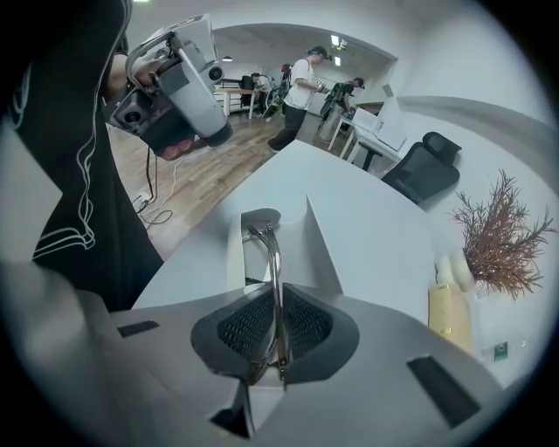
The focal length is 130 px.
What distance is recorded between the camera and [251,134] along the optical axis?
7.502 ft

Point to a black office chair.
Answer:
(424, 170)

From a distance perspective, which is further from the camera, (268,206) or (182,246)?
(268,206)

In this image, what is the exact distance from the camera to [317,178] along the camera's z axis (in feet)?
0.900

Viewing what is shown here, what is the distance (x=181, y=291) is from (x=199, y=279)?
0.83 inches

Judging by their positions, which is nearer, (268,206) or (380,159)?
(268,206)

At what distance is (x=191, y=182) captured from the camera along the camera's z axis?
1230mm

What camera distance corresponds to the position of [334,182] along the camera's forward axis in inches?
11.19

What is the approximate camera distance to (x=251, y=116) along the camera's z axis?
2.924 meters

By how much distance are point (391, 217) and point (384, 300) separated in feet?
0.688

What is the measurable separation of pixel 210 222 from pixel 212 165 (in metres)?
1.641

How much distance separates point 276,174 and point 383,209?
0.268 m

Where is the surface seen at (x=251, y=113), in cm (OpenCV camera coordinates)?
(-70.2, -282.7, 290.8)

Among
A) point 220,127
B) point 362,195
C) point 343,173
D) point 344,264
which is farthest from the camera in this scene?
point 343,173

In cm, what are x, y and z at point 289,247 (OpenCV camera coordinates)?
(1.3, 3.1, 15.1)

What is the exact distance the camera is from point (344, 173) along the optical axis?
0.327 meters

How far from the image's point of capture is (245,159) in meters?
1.680

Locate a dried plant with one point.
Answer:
(501, 235)

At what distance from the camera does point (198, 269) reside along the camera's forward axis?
11.8 centimetres
